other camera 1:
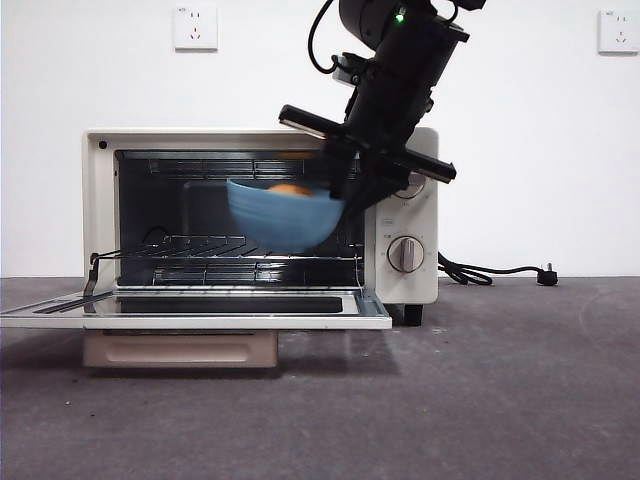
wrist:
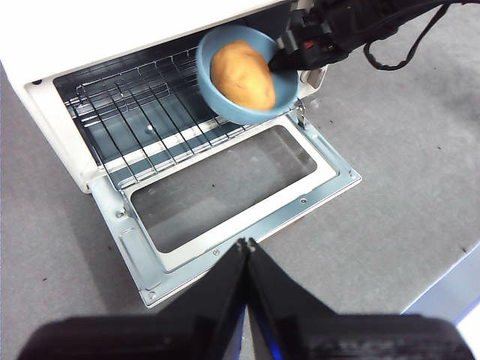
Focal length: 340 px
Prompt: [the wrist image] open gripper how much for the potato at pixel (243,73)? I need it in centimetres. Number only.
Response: 9.2

